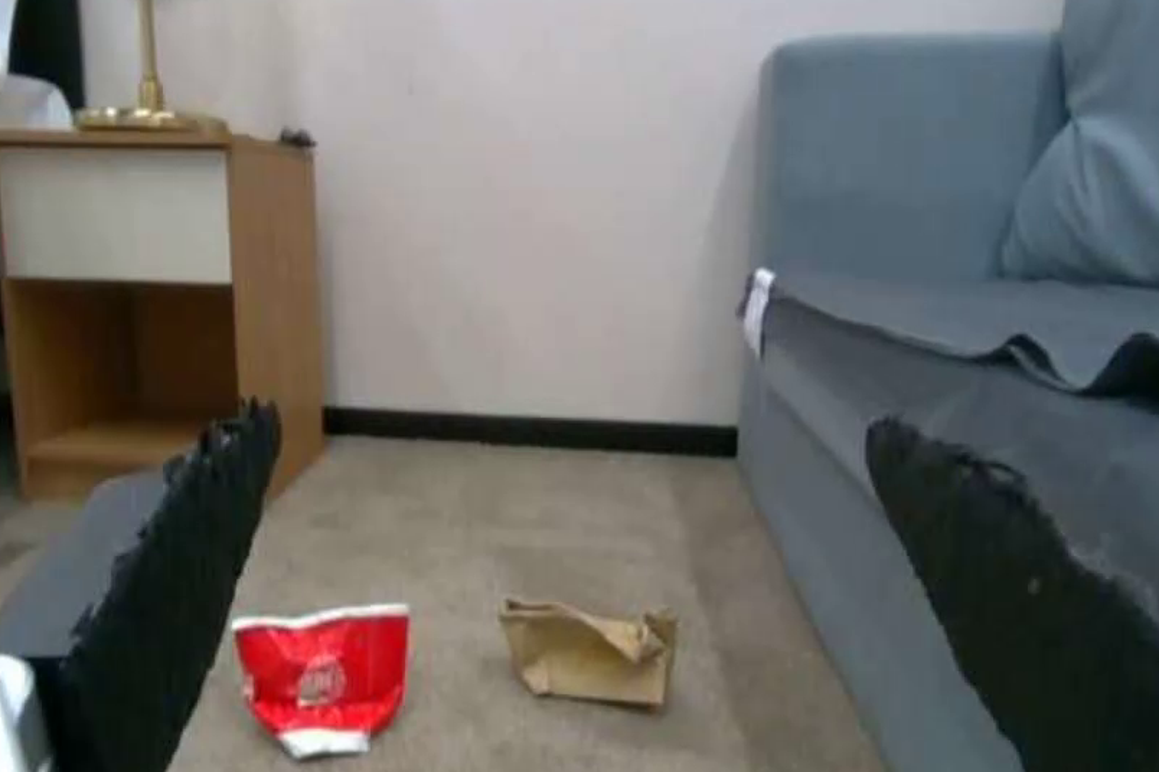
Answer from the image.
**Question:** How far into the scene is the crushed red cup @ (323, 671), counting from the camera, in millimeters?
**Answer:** 669 mm

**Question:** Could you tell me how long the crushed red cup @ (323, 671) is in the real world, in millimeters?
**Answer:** 150 mm

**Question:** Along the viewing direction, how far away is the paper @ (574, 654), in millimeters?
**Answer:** 734 mm

